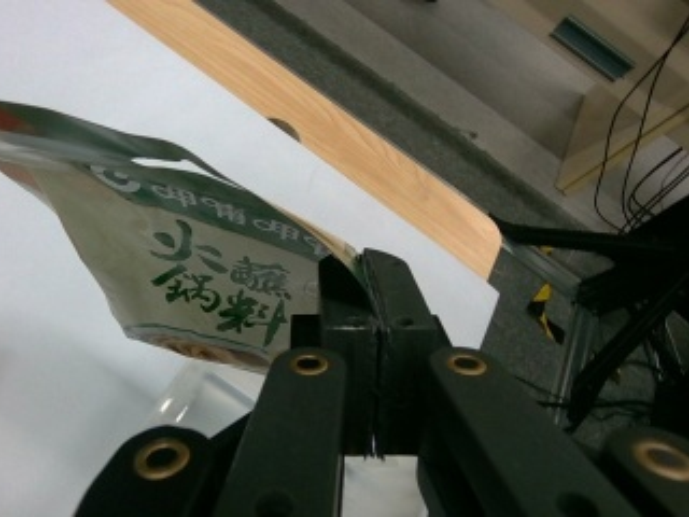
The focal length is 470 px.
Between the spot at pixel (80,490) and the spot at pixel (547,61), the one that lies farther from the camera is the spot at pixel (547,61).
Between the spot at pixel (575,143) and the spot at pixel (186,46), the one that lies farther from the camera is the spot at pixel (575,143).
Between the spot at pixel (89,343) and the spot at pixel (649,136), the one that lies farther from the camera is the spot at pixel (649,136).
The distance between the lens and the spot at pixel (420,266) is 42.0 centimetres.
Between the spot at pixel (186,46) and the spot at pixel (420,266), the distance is 30.8 centimetres.
